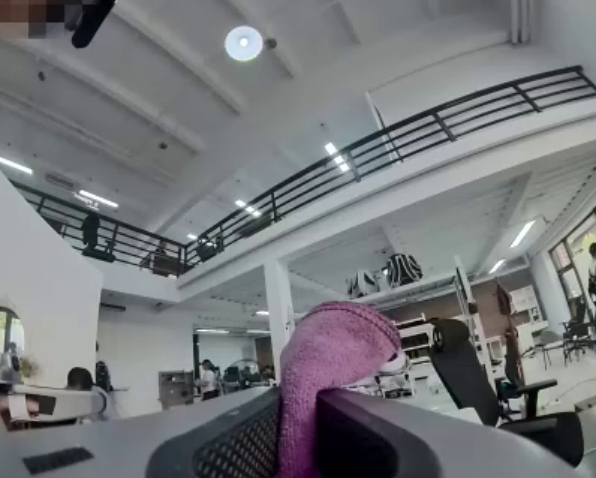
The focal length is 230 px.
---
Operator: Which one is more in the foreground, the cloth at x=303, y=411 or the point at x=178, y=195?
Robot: cloth at x=303, y=411
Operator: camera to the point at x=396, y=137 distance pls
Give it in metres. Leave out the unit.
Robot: 2.76
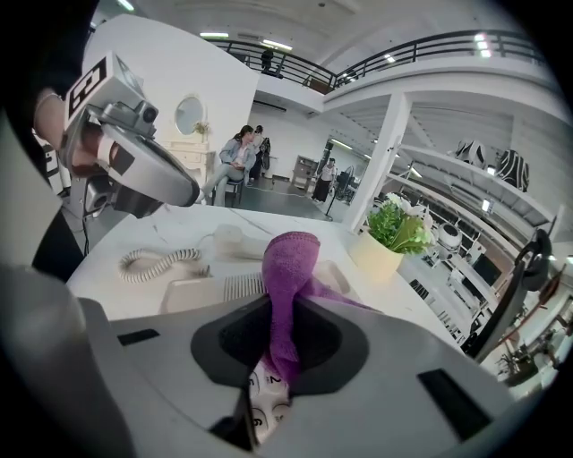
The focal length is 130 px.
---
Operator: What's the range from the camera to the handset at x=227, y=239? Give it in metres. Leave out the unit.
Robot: 0.20
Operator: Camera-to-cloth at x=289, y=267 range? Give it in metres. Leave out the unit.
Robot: 0.11
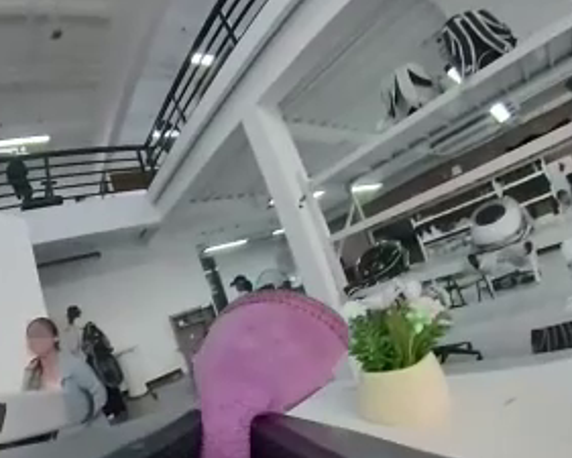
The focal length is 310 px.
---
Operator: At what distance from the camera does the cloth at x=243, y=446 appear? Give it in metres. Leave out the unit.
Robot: 0.08
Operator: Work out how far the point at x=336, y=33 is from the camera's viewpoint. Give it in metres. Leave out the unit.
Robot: 1.92
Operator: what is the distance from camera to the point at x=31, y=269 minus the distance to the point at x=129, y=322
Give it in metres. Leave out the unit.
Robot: -2.38
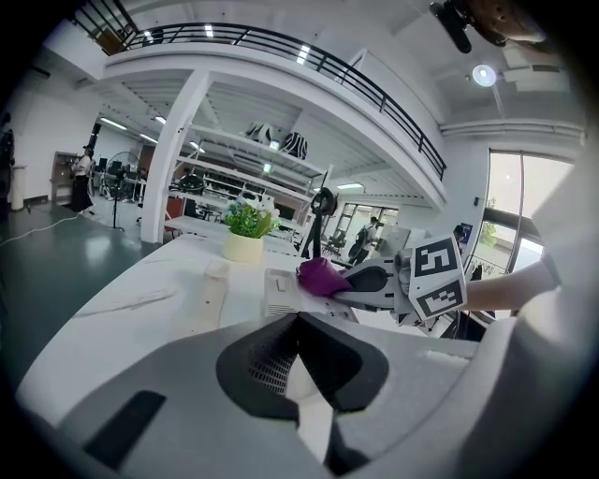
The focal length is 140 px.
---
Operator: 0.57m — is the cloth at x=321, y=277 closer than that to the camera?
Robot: yes
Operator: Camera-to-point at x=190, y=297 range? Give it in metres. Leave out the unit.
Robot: 0.20
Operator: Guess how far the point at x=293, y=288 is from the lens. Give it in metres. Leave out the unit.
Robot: 0.24
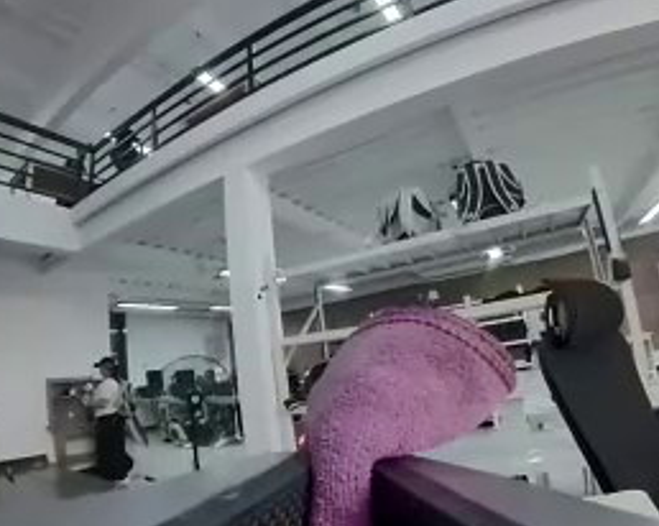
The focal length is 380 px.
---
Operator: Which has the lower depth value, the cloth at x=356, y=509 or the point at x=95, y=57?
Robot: cloth at x=356, y=509
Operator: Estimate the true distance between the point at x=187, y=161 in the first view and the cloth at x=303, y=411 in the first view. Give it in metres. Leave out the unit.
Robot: 5.89
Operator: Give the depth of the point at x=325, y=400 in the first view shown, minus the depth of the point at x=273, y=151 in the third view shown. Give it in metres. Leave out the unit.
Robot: -2.26
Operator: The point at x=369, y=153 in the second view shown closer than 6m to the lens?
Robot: yes
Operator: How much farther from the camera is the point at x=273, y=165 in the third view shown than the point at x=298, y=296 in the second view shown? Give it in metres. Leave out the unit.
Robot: 2.26
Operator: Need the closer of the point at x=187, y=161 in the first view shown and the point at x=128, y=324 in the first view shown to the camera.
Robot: point at x=128, y=324 in the first view shown
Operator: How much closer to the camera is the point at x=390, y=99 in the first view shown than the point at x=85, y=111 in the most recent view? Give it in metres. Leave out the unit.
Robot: 1.68
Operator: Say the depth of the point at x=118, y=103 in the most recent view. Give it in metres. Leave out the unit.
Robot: 4.89
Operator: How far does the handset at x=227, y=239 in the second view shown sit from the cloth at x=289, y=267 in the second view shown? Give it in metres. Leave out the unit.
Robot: 0.13
